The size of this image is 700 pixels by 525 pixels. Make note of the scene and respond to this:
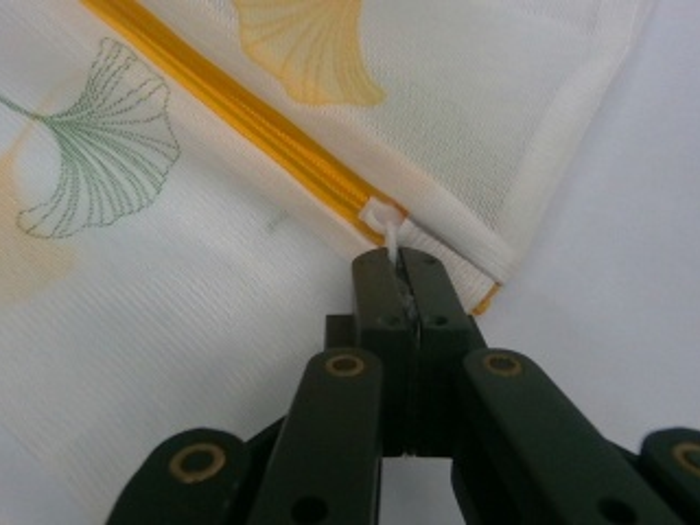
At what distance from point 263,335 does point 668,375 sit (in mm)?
102

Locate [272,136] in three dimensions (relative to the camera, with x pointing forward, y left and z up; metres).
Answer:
(0.125, 0.020, 0.033)

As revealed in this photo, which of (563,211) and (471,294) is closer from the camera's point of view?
(471,294)

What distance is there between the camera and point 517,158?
13.0cm

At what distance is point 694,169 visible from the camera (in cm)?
12.7

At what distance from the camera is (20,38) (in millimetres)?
126

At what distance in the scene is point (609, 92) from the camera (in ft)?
0.43

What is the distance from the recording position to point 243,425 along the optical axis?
0.343 feet

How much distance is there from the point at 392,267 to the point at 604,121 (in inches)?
3.26

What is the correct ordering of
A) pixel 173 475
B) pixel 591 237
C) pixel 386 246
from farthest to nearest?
pixel 591 237, pixel 386 246, pixel 173 475

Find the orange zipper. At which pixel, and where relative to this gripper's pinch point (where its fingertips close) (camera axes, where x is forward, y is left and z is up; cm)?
(241, 108), offset (1.3, 3.8, 4.7)

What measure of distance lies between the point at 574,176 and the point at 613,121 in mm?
19

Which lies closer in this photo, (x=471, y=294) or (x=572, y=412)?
(x=572, y=412)

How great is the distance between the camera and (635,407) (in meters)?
0.12

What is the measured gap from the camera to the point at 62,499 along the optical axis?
0.355ft

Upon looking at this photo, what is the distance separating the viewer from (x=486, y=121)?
0.13 m

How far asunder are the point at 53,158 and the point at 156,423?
7.2cm

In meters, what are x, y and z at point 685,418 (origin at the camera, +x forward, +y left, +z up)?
(0.116, -0.083, -0.039)
